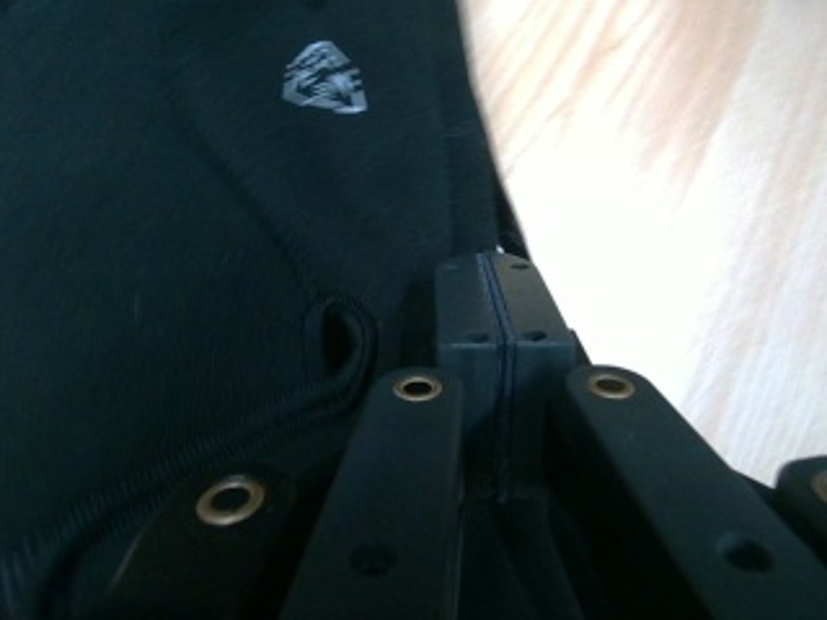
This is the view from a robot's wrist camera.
Q1. To put the black cloth at (200, 215) at the image centre by sliding the object itself, should it move right or left?
A1. right

Q2. Is the black cloth at (200, 215) more or less of a hazard to an arm working on the right side of the view than to one on the left?
A2. less

